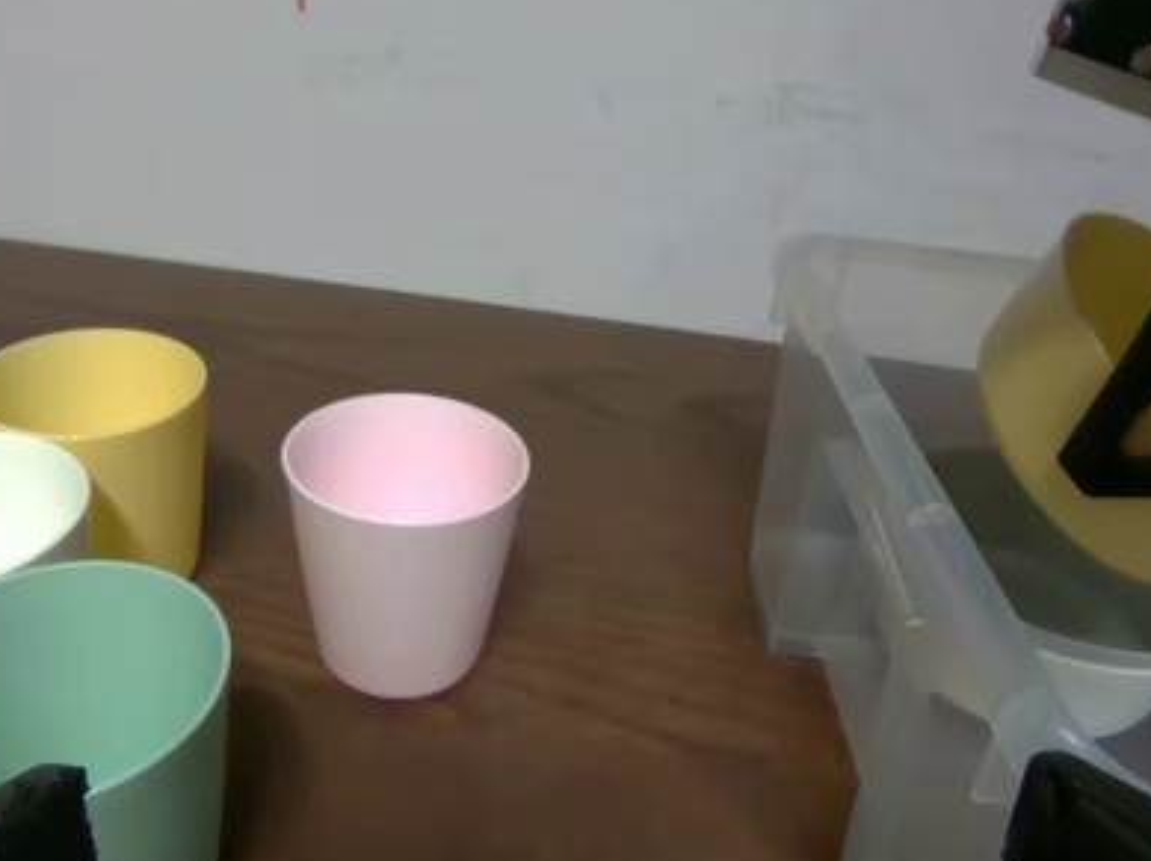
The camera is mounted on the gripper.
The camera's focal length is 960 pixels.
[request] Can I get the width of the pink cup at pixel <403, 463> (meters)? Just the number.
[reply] 0.066
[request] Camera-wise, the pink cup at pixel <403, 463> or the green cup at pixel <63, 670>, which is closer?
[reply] green cup
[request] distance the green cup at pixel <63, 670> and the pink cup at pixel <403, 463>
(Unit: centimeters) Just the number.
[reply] 13.1
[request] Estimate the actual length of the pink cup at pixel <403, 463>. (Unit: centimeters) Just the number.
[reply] 10.1
